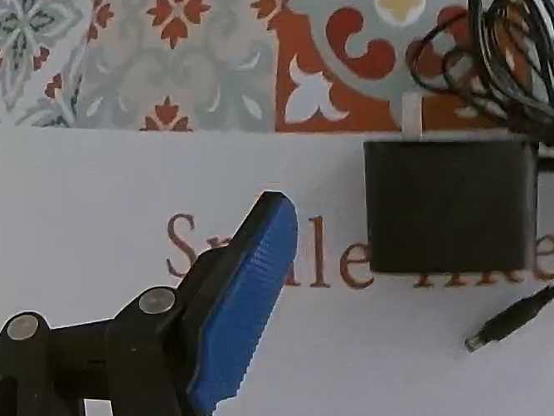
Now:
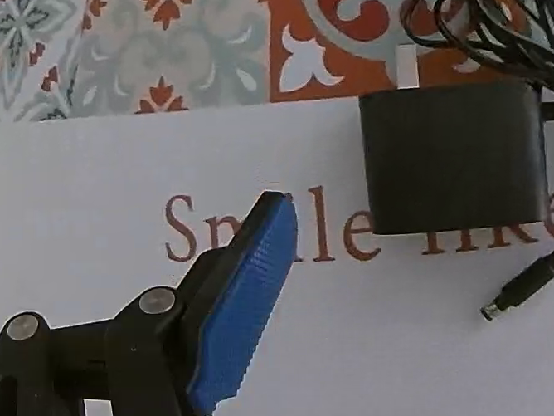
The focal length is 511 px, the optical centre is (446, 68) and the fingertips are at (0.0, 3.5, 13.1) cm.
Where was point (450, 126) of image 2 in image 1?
[448, 174]
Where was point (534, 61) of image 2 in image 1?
[533, 118]
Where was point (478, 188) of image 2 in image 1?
[470, 232]
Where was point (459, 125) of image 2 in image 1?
[457, 174]
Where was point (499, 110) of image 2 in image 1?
[496, 163]
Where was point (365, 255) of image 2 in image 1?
[360, 284]
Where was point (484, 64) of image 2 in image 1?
[485, 114]
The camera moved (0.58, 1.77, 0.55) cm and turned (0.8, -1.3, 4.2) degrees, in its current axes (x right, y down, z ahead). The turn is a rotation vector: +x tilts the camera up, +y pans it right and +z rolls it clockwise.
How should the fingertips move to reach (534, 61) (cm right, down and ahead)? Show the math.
In image 1: (533, 118)
Lens distortion: small
With the camera's turn undone = (533, 118) rotated by (-0.8, 1.3, -4.2) degrees = (549, 118)
Shift in y = 118 − 61 = 57 px
Pixels from centre = 118 − 68 = 50 px
Depth = (focal length × move down − pixels from centre × move ahead) ÷ shift = (511 × 1.77 − 50 × 0.55) ÷ 57 = (904.47 − 27.5) ÷ 57 = 876.97 ÷ 57 = 15.4 cm
Right of the camera = (x − centre x) × depth ÷ focal length = (534 − 446) × 15.4 ÷ 511 = 2.7 cm
Down from the camera = (y − centre y) × depth ÷ focal length = (61 − 68) × 15.4 ÷ 511 = -0.2 cm
From the fingertips = (right, down, depth) − fingertips = (2.7, -0.2, 15.4) − (0.0, 3.5, 13.1) = (2.7, -3.7, 2.3) cm
Between the fingers? no
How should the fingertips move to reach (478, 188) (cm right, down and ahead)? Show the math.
In image 1: (470, 232)
Lens distortion: too large to triangulate
Depth by eye ≈ 14.0 cm
Right of the camera = (x − centre x) × depth ÷ focal length = (478 − 446) × 14.0 ÷ 511 = 0.9 cm
Down from the camera = (y − centre y) × depth ÷ focal length = (188 − 68) × 14.0 ÷ 511 = 3.3 cm
From the fingertips = (right, down, depth) − fingertips = (0.9, 3.3, 14.0) − (0.0, 3.5, 13.1) = (0.9, -0.2, 0.9) cm
Between the fingers? maybe
